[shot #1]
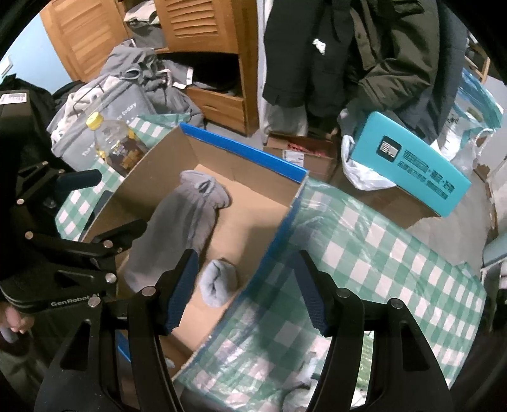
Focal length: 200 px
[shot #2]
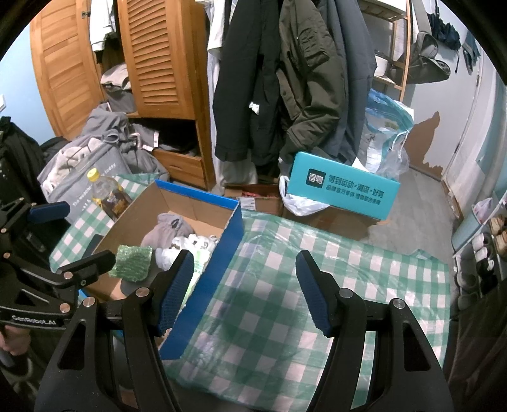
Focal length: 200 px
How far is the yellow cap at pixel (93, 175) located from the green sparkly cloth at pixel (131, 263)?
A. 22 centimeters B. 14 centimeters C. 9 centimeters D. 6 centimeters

A

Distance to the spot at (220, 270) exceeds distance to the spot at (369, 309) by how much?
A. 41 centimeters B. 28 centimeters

B

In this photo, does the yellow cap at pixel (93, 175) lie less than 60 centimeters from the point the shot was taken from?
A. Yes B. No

A

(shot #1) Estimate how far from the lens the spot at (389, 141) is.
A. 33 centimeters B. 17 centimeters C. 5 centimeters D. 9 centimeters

A

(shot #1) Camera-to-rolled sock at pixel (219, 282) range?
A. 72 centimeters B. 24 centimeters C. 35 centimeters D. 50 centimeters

B

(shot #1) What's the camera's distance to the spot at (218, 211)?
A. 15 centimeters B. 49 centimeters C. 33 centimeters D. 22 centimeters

C

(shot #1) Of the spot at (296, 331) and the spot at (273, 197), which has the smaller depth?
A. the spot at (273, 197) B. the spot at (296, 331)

B

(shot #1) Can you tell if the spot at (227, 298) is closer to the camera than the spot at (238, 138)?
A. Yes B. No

A

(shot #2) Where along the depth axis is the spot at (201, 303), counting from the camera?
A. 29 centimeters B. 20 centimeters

A

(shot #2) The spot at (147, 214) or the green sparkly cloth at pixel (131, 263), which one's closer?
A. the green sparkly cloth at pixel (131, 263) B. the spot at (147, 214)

A

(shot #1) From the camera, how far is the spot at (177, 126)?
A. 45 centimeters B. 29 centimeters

B

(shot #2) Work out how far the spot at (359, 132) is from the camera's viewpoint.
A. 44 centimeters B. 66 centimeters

A

